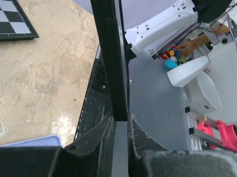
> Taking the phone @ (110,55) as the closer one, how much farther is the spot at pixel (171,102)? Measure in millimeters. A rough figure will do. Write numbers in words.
Six hundred thirty-six millimetres.
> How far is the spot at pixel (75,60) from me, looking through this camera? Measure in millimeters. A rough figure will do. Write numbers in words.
Five hundred twenty-one millimetres.
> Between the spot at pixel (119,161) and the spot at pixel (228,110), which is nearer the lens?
The spot at pixel (119,161).
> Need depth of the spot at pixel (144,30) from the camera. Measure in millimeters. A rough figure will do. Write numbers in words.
Four hundred thirty-eight millimetres.
